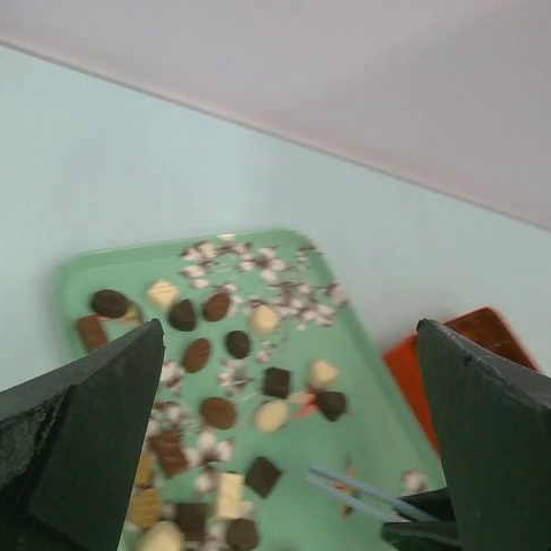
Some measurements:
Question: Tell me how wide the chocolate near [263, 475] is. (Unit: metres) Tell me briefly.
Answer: Width-wise, the chocolate near [263, 475] comes in at 0.026 m.

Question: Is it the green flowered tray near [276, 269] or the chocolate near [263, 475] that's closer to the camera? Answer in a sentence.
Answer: Of the green flowered tray near [276, 269] and the chocolate near [263, 475], nearest the camera position is the chocolate.

